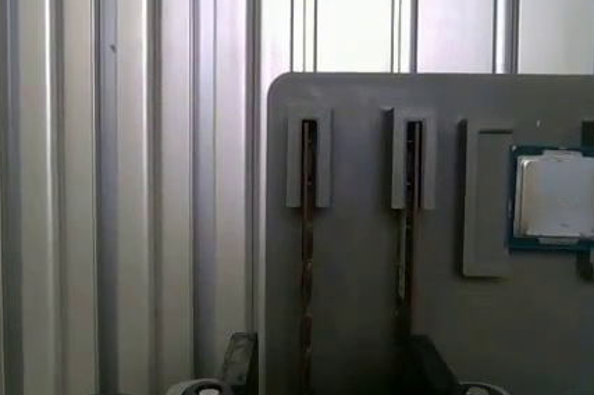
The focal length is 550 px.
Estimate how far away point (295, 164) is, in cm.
20.4
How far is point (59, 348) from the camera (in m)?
0.23
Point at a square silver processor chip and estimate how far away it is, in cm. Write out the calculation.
Pixel: (561, 184)
Edge pixels: (557, 242), (563, 150)
Apparent size = √((563 − 557)² + (242 − 150)²) = 92 px
Physical size ≈ 3.3 cm
Distance from the camera = focal length × physical size ÷ apparent size = 550 × 3.3 ÷ 92 = 19.7 cm
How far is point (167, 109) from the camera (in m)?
0.22
